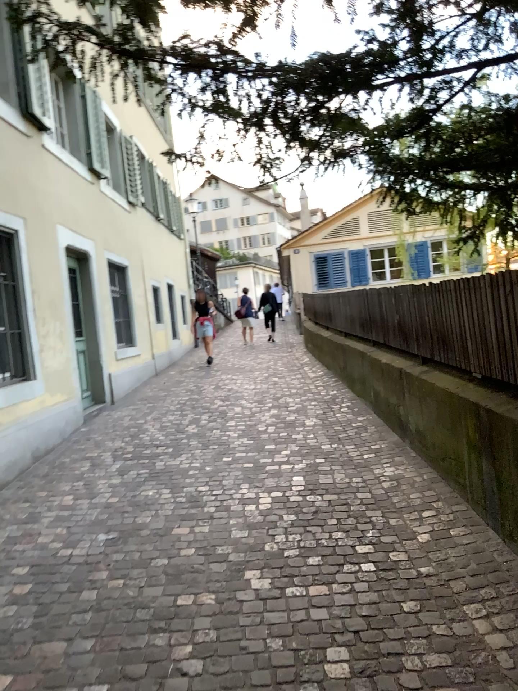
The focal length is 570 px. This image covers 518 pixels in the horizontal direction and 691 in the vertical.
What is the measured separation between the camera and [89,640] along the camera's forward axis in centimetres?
249

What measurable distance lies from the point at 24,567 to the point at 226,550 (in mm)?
1123

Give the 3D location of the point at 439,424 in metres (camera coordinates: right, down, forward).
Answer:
(1.26, 0.59, 3.97)

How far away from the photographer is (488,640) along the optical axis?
7.52 ft

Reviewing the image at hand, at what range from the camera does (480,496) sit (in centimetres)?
330

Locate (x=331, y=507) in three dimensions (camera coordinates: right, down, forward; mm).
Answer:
(482, 1102, 3734)

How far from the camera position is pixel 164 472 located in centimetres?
471

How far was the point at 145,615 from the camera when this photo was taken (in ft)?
8.71

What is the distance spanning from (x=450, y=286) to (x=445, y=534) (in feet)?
4.90

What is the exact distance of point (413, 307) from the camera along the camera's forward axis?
14.7 ft

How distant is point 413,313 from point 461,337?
36.8 inches

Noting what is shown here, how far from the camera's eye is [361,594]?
8.83ft

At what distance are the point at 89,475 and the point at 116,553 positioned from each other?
5.13ft

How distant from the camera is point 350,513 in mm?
3619

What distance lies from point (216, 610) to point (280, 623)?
0.32m

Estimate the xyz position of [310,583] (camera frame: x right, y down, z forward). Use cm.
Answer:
(26, 120, 282)

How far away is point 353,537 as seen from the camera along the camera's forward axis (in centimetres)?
328
